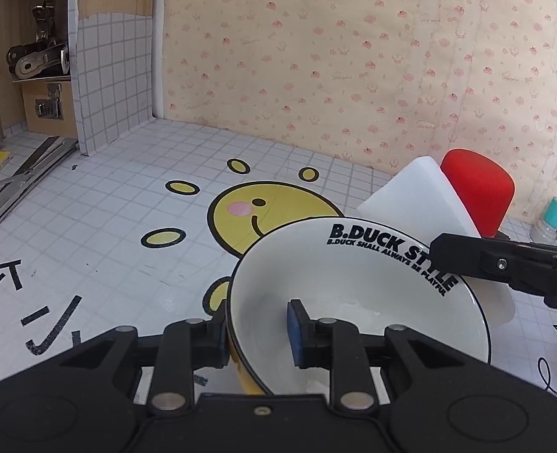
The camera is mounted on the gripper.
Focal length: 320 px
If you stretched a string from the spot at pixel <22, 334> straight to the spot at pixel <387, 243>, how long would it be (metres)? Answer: 0.218
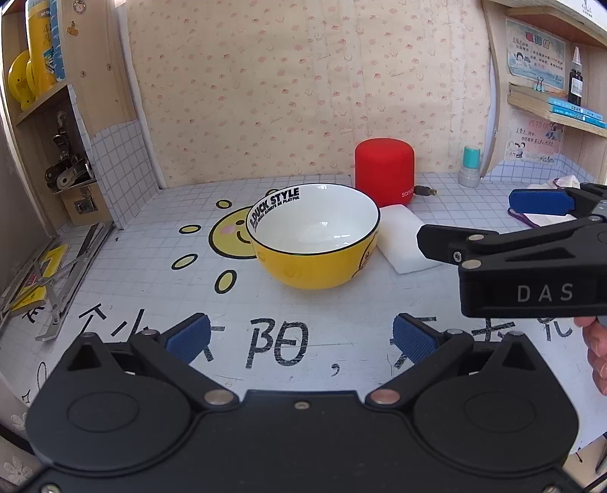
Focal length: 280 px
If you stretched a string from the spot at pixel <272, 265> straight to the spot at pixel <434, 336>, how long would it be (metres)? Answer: 0.144
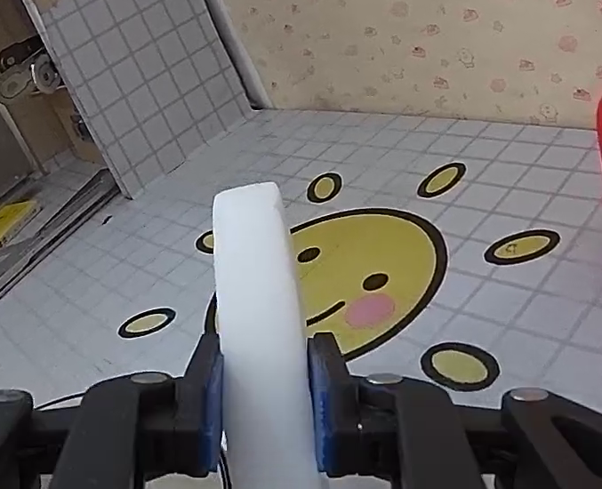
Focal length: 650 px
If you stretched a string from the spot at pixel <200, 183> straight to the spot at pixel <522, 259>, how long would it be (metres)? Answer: 0.261
